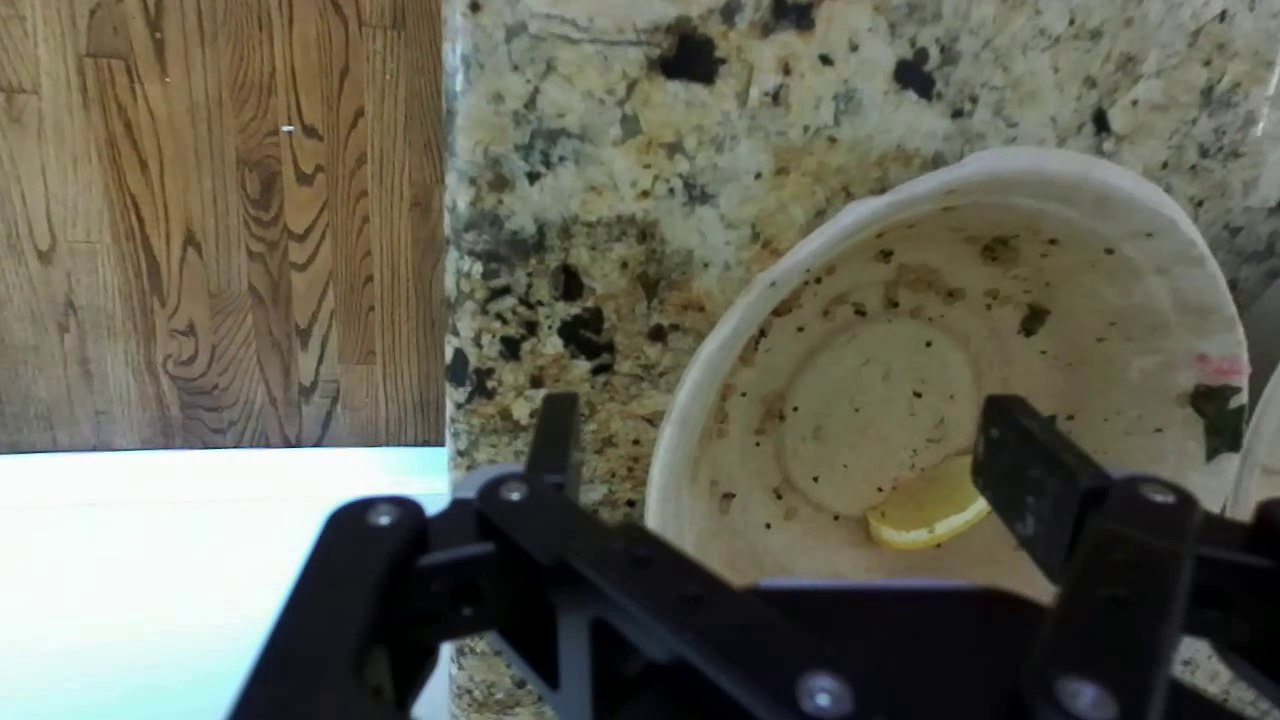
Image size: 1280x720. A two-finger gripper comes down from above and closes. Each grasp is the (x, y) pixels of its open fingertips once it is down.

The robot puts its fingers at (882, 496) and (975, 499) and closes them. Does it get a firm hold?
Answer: No

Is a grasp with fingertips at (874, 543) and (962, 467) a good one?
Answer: No

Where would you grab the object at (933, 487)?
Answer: [[887, 447], [927, 567]]

